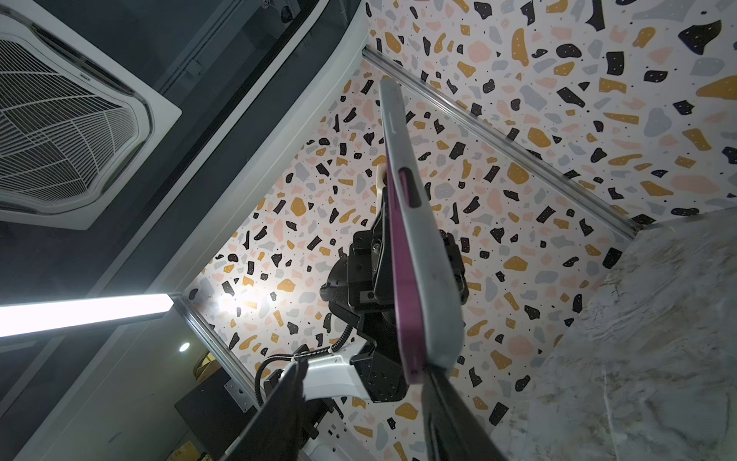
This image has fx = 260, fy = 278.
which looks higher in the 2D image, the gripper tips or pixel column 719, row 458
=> In the 2D image, the gripper tips appear higher than pixel column 719, row 458.
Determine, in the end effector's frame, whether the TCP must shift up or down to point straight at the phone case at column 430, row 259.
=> The gripper should go up.
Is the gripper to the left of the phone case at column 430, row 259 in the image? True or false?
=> true
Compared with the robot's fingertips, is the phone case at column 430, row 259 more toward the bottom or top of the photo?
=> The phone case at column 430, row 259 is nearer the top of the photo than the robot's fingertips.
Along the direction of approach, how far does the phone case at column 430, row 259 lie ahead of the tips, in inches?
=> 0.4 in from the fingertips.
